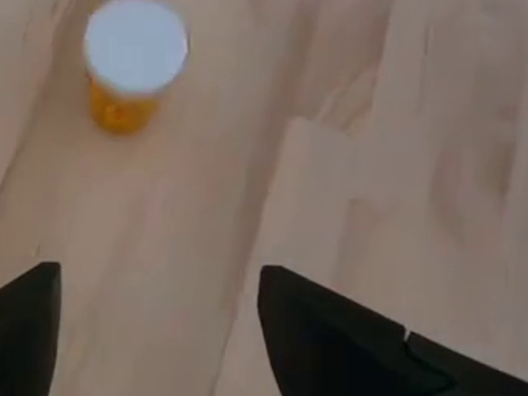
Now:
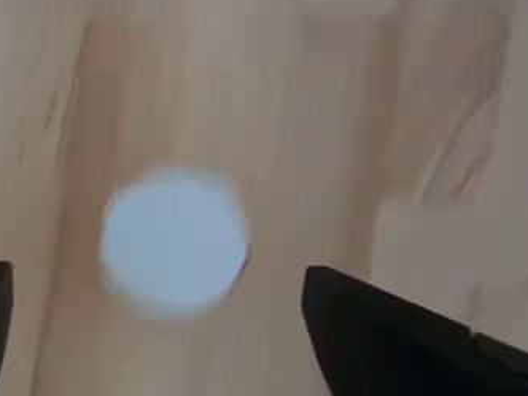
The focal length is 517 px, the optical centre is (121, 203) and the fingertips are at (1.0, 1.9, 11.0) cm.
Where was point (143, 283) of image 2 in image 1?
[111, 70]
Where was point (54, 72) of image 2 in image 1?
out of view
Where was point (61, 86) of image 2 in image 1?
out of view
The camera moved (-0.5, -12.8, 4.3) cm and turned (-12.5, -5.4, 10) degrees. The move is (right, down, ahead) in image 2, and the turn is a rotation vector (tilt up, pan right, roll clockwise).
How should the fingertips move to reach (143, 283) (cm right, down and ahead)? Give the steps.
Same point in image 1: (111, 70)
Lens distortion: small
Corrected for the turn = (111, 70) rotated by (12.5, 5.4, -10) degrees = (126, -59)
Parallax in y = -59 − 283 = -342 px
Pixels from centre = -59 − 203 = -262 px
Depth = (focal length × move down − pixels from centre × move ahead) / parallax = (517 × (-12.8) − (-262) × 4.3) / (-342) = (-6617.6 − (-1126.6)) / (-342) = -5491 / (-342) = 16.1 cm
Right of the camera = (x − centre x) × depth / focal length = (143 − 121) × 16.1 / 517 = 0.7 cm
Down from the camera = (y − centre y) × depth / focal length = (283 − 203) × 16.1 / 517 = 2.5 cm
From the fingertips = (right, down, depth) − fingertips = (0.7, 2.5, 16.1) − (1.0, 1.9, 11.0) = (-0.3, 0.6, 5.1) cm
Is that point where the fingertips would close? no
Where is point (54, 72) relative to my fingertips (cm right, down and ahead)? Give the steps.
Same point in image 1: out of view, so can't triangulate
Depth ≈ 22.3 cm
Right of the camera = (x − centre x) × depth / focal length = (54 − 121) × 22.3 / 517 = -2.9 cm
Down from the camera = (y − centre y) × depth / focal length = (72 − 203) × 22.3 / 517 = -5.7 cm
From the fingertips = (right, down, depth) − fingertips = (-2.9, -5.7, 22.3) − (1.0, 1.9, 11.0) = (-3.9, -7.6, 11.3) cm
Is that point where the fingertips would close? no
